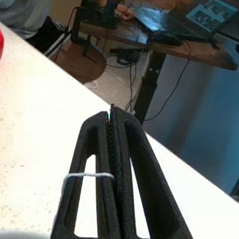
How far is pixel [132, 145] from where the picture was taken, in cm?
~11.3 cm
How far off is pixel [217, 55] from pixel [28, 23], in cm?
~63.4 cm
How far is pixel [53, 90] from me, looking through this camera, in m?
~0.551 m
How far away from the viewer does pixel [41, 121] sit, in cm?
~46.5 cm
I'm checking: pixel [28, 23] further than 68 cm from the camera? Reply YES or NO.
YES
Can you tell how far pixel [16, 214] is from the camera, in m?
~0.315 m
